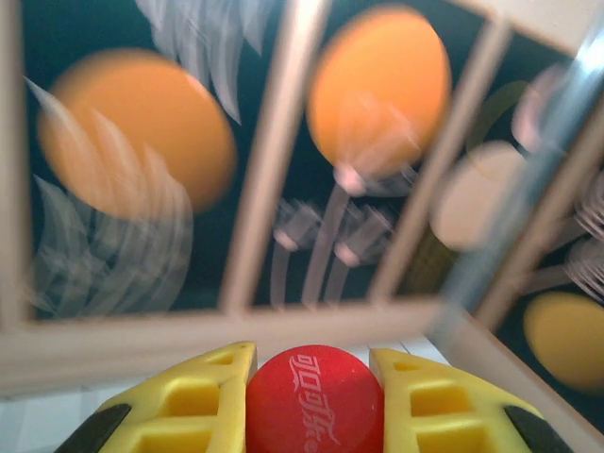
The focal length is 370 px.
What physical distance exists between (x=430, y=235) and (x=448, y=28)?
41.6 centimetres

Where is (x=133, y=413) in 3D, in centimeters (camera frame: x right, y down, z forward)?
(-2.8, 3.1, 6.2)

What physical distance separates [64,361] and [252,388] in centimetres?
71.2

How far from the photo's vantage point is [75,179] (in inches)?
19.51

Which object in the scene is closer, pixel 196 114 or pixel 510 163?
pixel 196 114

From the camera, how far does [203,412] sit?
0.061 metres

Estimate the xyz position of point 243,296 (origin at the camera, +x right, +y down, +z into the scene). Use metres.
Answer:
(-0.109, 0.130, 0.712)

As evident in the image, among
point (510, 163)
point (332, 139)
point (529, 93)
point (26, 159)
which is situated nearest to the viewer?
point (26, 159)

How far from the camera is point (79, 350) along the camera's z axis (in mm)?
633

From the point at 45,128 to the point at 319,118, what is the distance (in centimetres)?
36.9

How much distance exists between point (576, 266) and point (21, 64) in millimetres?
978

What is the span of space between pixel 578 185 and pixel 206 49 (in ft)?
2.490

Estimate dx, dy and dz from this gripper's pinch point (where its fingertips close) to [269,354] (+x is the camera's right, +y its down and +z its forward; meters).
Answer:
(-0.069, 0.243, 0.728)

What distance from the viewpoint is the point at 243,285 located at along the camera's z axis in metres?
0.698

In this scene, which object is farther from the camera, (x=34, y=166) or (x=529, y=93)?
(x=529, y=93)

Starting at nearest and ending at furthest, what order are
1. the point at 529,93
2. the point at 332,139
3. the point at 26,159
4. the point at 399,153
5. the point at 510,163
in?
1. the point at 26,159
2. the point at 332,139
3. the point at 399,153
4. the point at 529,93
5. the point at 510,163

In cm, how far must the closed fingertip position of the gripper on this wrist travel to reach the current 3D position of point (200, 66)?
47.8

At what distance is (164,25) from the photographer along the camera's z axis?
44.5 cm

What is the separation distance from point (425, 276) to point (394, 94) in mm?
468

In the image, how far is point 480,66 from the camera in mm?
648

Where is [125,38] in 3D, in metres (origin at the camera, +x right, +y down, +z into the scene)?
(-0.206, -0.225, 0.437)

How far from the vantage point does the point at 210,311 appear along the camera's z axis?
2.299ft

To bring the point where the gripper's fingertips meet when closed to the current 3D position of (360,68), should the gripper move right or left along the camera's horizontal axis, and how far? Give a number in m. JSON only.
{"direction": "right", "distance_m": 0.090}

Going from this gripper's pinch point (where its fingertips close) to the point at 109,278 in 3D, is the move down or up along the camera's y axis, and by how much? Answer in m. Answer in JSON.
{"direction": "down", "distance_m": 0.045}

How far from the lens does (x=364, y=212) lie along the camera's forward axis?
28.36 inches

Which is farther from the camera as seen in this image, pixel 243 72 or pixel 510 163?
pixel 510 163

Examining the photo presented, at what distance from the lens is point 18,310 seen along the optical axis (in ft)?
1.824
